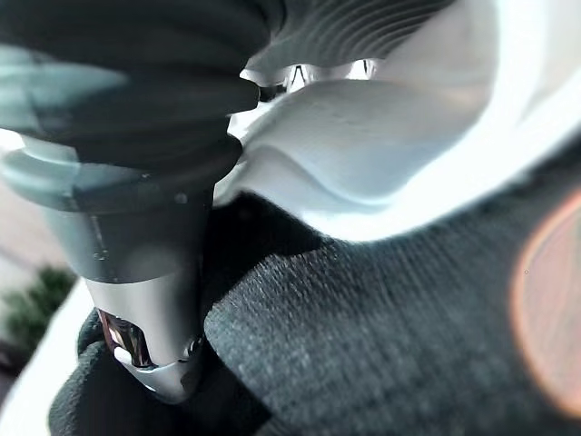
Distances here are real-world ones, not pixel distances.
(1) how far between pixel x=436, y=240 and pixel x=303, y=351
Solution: Around 3.9 centimetres
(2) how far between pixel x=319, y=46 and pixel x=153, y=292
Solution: Around 7.2 centimetres
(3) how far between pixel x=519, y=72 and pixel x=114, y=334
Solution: Around 10.9 centimetres
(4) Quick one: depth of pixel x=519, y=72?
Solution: Around 6.3 centimetres
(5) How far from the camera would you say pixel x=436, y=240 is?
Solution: Around 6.4 centimetres
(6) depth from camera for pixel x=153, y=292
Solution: Around 6.0 centimetres
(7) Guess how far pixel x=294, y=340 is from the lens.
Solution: Around 6.3 centimetres
